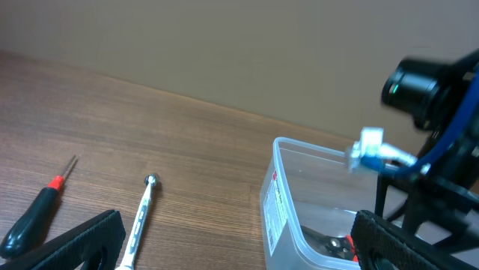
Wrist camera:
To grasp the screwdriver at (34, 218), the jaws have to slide left.
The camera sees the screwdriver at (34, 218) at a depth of 9.1 inches.
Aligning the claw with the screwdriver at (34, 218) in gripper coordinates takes 7.8 inches to the left and 4.0 inches down.
